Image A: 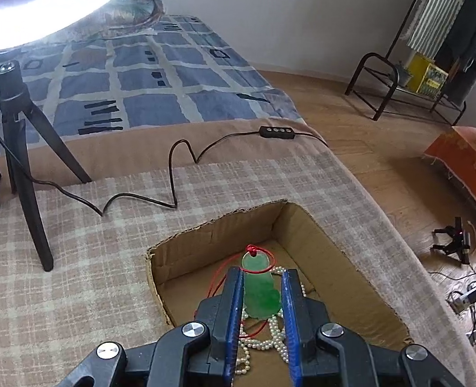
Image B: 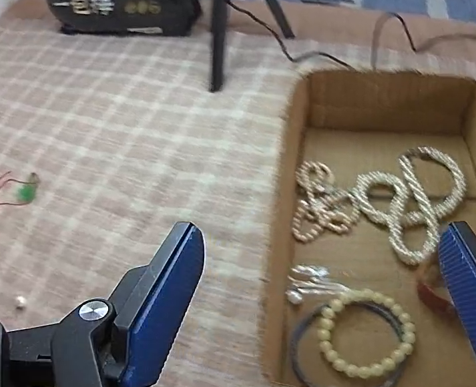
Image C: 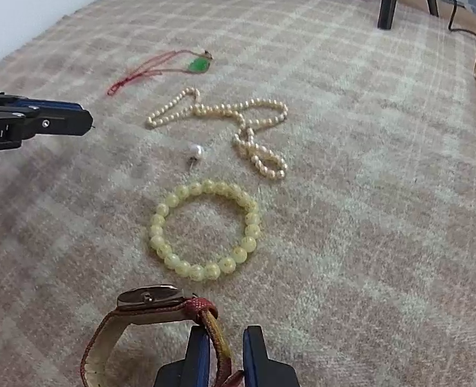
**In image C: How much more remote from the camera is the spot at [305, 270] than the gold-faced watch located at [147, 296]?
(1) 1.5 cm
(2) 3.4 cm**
(2)

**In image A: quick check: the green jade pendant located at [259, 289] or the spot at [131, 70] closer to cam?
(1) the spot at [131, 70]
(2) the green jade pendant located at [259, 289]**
(2)

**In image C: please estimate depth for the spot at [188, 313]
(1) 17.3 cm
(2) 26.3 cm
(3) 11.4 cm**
(3)

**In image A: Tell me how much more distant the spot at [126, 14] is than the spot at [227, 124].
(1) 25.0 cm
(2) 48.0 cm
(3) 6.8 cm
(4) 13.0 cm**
(1)

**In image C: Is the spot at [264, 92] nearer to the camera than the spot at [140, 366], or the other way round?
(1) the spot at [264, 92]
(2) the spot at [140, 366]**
(2)

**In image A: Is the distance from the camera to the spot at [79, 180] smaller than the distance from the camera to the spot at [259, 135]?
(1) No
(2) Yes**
(2)

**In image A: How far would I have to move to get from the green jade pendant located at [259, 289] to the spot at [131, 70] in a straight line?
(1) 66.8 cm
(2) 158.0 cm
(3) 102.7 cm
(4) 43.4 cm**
(1)

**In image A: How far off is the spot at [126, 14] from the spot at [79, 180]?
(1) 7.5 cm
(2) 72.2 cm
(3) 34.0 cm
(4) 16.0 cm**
(2)

